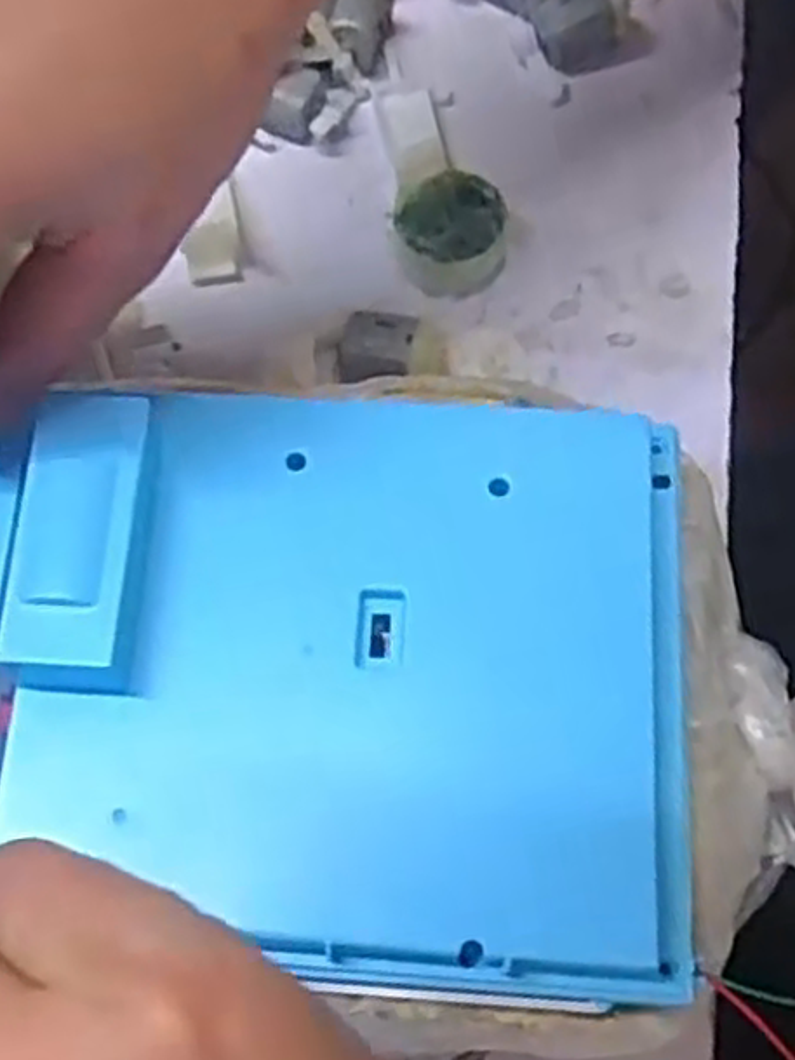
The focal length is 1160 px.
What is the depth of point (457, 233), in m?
0.332
